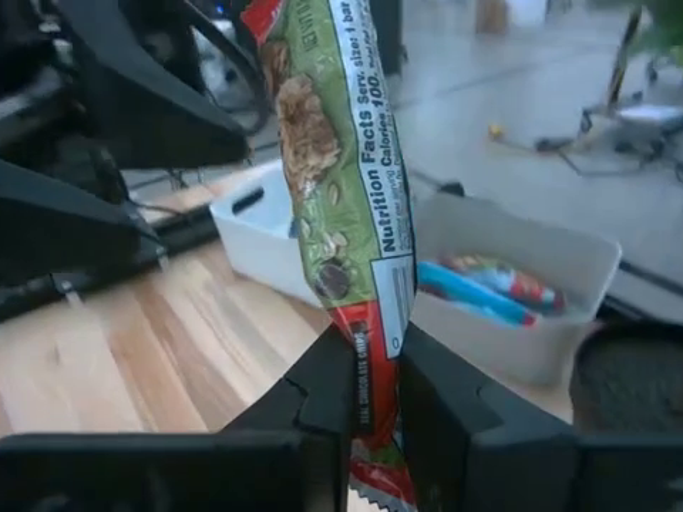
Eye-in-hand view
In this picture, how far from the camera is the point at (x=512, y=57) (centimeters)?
About 464.3 cm
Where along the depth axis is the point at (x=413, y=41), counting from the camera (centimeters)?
About 522.4 cm
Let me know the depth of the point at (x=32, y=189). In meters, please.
About 0.101 m
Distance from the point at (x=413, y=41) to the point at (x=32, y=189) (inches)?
About 225.2 in
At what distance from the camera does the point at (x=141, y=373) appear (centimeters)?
About 42.2 cm
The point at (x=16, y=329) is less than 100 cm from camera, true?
Yes
